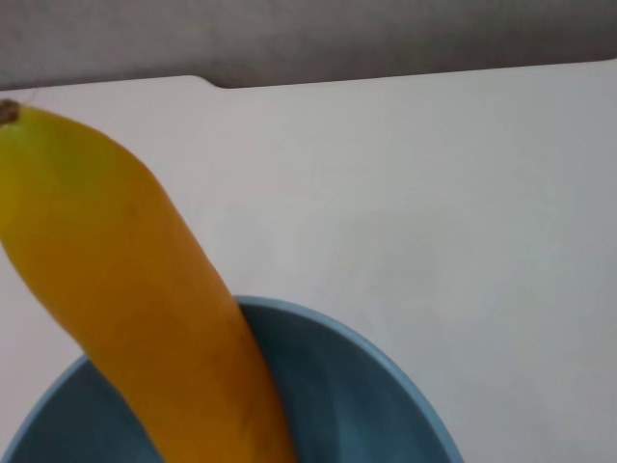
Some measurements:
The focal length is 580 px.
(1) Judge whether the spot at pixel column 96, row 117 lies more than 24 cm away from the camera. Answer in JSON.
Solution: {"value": true}
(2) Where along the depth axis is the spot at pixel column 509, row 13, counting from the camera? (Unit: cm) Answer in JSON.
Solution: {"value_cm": 43.0}
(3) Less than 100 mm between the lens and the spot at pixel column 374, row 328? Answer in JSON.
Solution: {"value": false}
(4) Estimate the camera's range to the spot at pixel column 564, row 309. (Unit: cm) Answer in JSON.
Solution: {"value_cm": 29.9}
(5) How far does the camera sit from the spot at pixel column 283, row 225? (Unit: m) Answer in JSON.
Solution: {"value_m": 0.390}
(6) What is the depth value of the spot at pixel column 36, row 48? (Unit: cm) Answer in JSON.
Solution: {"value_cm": 58.3}
